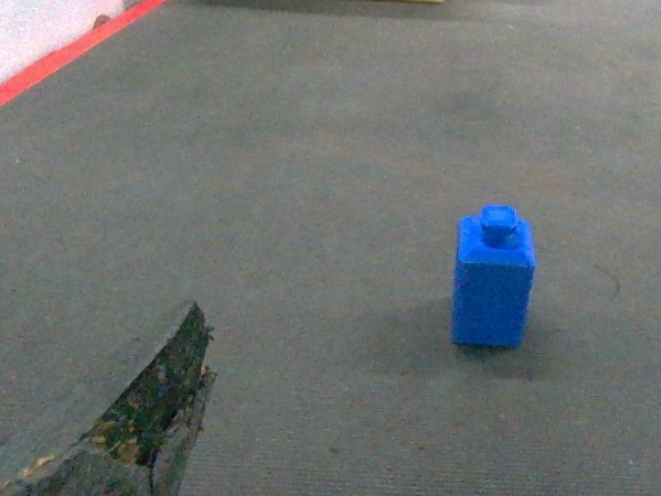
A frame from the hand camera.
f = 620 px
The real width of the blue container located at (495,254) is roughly 4.6 centimeters.
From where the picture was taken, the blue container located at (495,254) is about 36.8 centimeters away.
